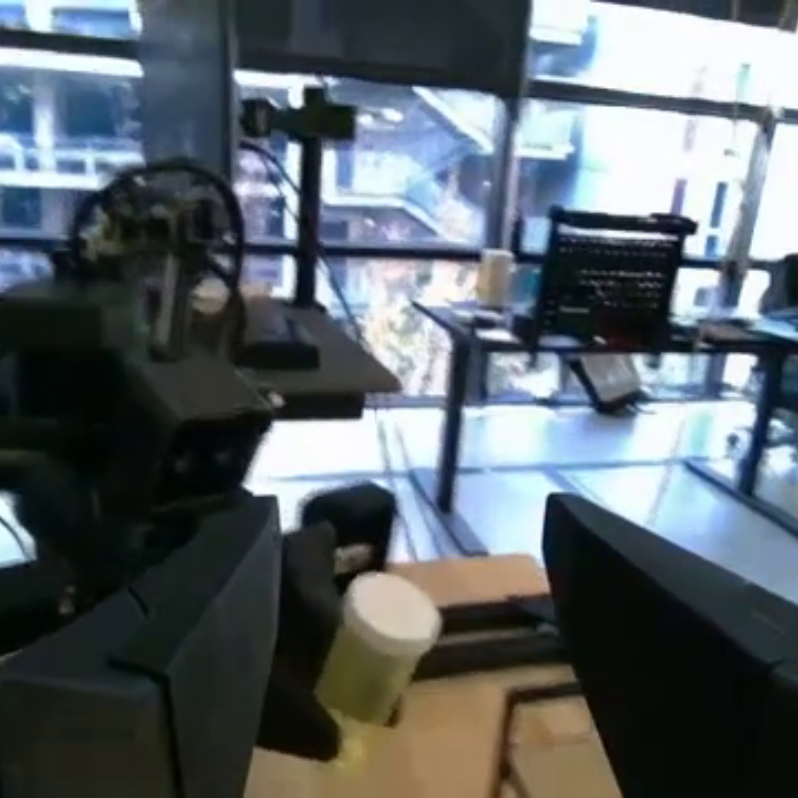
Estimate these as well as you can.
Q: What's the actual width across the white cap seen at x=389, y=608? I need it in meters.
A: My estimate is 0.030 m.
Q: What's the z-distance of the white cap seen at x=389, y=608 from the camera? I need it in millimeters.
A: It's about 223 mm away.
